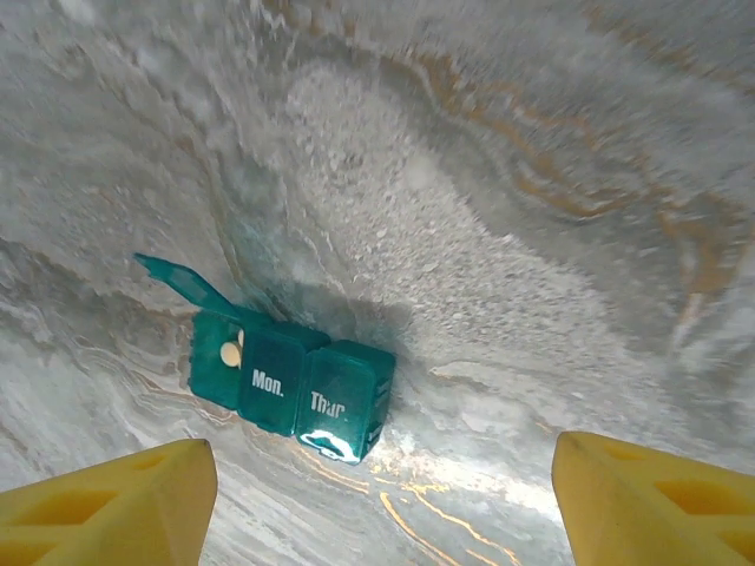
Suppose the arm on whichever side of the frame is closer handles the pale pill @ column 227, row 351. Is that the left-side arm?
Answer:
yes
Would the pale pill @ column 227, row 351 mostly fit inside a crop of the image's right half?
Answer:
no
